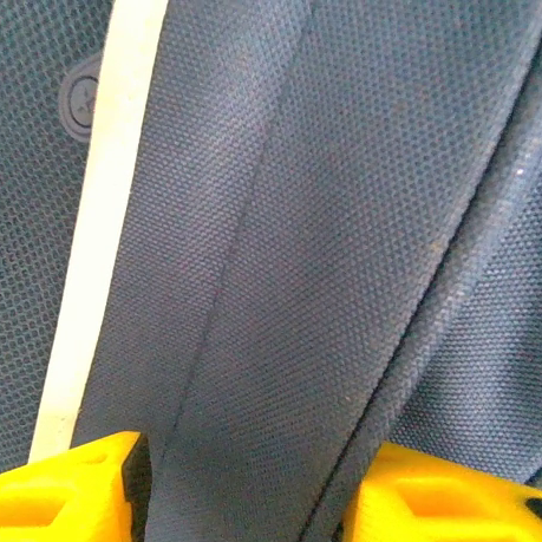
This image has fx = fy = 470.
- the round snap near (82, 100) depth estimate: 0.097 m
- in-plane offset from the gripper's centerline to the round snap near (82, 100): left: 0.033 m, up: 0.063 m
